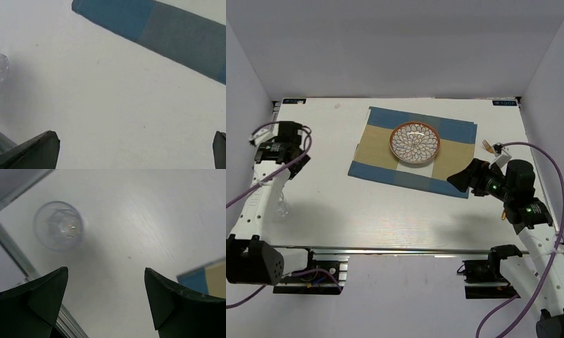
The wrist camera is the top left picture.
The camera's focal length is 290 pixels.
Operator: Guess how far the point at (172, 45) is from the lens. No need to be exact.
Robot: 37 cm
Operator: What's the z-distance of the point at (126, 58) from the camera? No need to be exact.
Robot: 43 cm
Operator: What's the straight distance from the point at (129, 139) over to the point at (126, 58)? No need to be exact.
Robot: 12 cm
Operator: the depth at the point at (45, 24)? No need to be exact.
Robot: 61 cm
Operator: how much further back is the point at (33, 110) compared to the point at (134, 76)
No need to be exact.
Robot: 18 cm
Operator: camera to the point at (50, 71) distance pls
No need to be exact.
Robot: 57 cm
